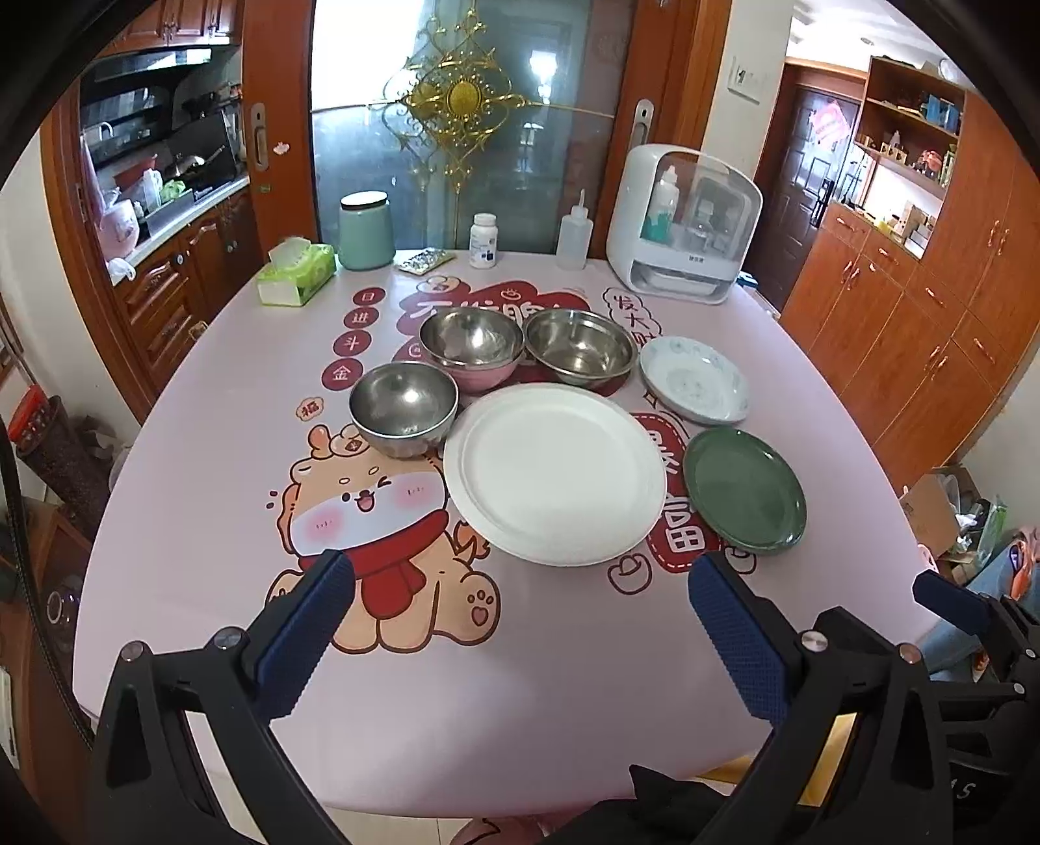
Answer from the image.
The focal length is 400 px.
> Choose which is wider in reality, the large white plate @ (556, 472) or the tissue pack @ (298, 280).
the large white plate
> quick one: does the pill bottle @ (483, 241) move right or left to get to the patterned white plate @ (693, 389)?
right
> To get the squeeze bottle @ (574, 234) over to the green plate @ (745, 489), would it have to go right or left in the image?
right
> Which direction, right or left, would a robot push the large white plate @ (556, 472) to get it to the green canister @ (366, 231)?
left
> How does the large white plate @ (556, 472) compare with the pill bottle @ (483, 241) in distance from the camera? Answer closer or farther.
closer
